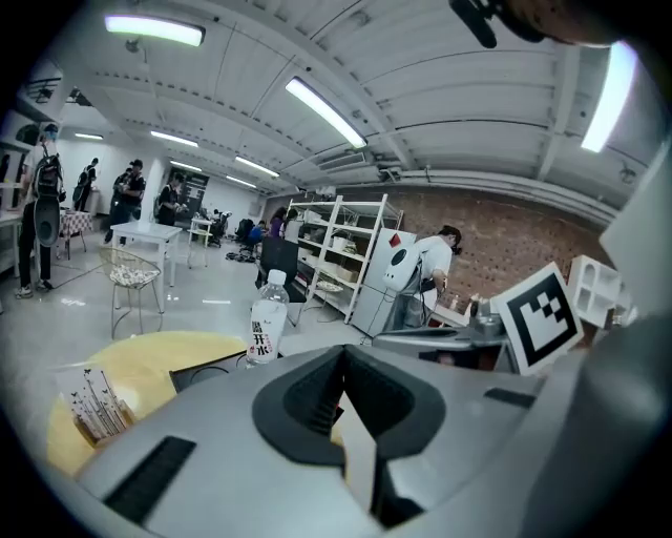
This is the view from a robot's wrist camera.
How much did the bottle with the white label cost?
I can't tell what the bottle cost from a photo.
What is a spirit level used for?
A spirit level is used to check whether a surface is perfectly horizontal or vertical.
Determine whether the box near (211,371) is positioned farther from the camera than the spot at (198,256).
Nope
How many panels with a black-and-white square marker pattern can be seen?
Just one.
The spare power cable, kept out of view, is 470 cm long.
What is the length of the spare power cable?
The spare power cable is 470 cm long.
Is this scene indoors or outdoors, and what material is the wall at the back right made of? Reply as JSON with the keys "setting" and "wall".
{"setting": "indoors", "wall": "brick"}
Quick one: the spot at (227,142) or the spot at (309,179), which is farther out from the camera?
spot at (309,179)
